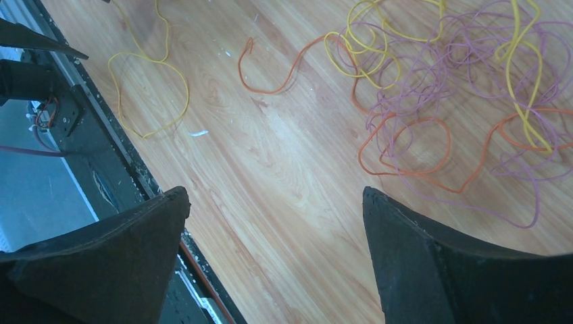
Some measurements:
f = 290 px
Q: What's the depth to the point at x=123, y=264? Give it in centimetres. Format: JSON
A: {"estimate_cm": 9.0}
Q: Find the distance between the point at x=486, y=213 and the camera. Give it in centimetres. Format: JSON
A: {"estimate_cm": 23.8}
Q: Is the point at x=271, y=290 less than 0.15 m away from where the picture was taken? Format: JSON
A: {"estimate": false}
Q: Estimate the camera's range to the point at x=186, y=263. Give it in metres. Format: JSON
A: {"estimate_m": 0.411}
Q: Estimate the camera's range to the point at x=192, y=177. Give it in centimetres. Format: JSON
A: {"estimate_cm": 38.6}
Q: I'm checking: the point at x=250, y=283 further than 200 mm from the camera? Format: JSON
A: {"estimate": true}
